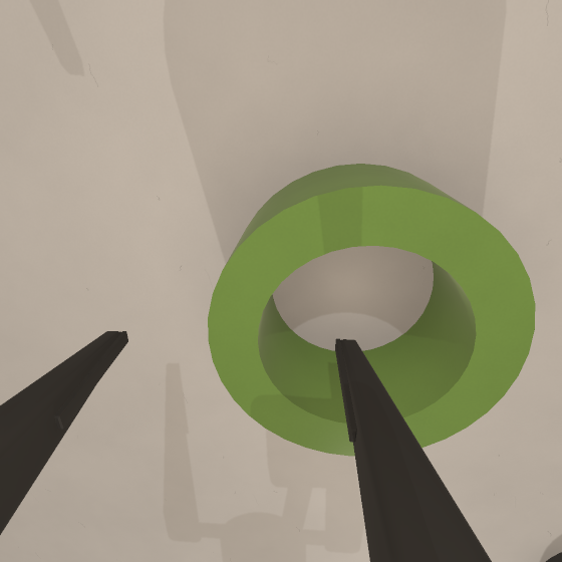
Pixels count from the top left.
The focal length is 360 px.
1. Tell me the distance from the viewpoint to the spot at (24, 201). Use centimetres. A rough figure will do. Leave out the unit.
17
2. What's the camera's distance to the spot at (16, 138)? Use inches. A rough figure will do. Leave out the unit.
6
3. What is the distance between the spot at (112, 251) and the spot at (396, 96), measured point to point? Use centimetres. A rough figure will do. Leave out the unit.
14
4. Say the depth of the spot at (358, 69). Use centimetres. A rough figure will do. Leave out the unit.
13
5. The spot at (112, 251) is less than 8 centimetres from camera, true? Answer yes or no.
no
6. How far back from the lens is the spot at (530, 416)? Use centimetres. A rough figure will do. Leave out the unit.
20
